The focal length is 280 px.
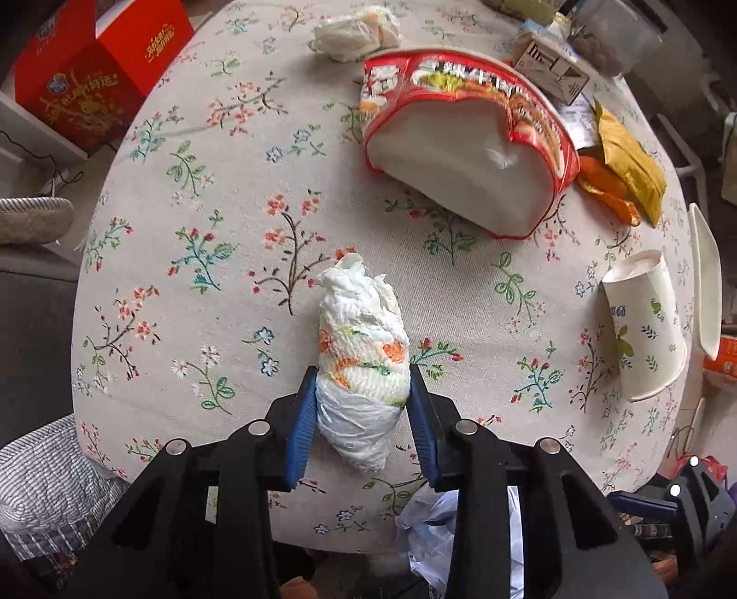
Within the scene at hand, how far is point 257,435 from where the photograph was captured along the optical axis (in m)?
0.070

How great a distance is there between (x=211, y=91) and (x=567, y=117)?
0.823 feet

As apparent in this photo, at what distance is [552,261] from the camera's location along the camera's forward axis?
14.3cm

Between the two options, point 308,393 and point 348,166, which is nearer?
point 308,393

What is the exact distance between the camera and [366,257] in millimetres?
134

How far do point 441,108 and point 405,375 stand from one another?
3.93 inches

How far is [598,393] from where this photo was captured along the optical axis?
14.4 centimetres

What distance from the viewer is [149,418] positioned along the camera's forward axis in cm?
12.1

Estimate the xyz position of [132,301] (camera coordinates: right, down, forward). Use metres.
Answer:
(-0.131, -0.002, 0.123)

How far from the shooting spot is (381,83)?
0.116m

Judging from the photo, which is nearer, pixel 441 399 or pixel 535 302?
pixel 441 399

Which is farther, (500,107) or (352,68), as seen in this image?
(352,68)

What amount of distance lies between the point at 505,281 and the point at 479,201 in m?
0.049

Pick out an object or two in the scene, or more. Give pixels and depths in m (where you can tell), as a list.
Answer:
- crushed red noodle bowl (465, 152): 0.094 m
- wadded tissue (364, 364): 0.092 m
- round counter (194, 231): 0.128 m
- thin paper cup (645, 332)

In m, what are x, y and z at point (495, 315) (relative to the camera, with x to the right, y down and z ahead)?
(0.070, 0.006, 0.139)

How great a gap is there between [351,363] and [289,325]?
0.163 ft

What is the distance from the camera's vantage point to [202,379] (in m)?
0.125

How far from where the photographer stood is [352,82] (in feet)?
0.451
